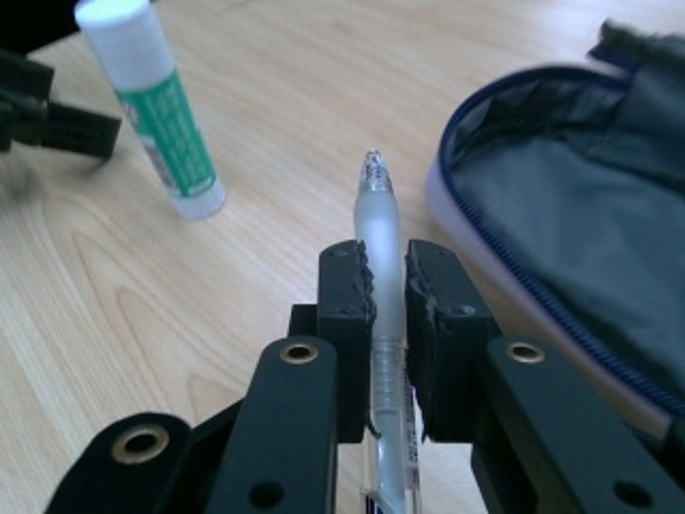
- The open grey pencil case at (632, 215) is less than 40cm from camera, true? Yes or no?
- Yes
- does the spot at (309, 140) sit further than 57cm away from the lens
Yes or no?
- No
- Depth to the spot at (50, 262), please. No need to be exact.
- Estimated at 22cm.
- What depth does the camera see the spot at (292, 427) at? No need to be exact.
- I'd say 6cm.
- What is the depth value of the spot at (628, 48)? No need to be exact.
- Roughly 20cm from the viewpoint.
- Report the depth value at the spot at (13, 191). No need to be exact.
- It's about 26cm away.
